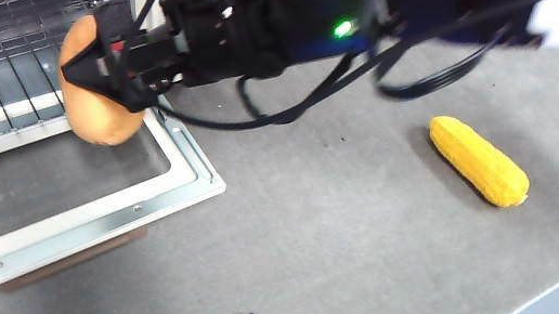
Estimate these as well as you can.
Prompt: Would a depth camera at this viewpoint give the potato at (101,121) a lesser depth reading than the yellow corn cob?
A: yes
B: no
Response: A

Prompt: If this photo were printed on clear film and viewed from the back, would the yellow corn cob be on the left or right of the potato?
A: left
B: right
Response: A

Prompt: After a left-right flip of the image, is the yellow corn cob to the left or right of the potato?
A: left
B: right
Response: A

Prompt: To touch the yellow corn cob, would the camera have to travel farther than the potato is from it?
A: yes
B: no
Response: A

